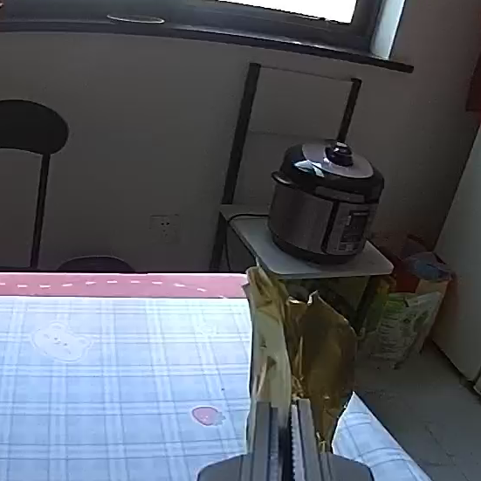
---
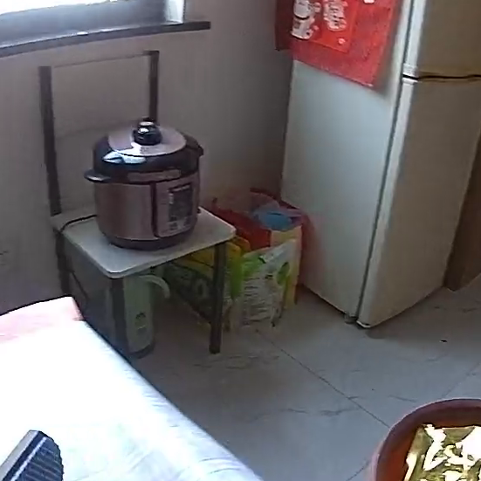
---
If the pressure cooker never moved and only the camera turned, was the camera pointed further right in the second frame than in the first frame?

yes

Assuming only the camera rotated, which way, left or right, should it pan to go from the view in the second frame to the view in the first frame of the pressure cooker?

left

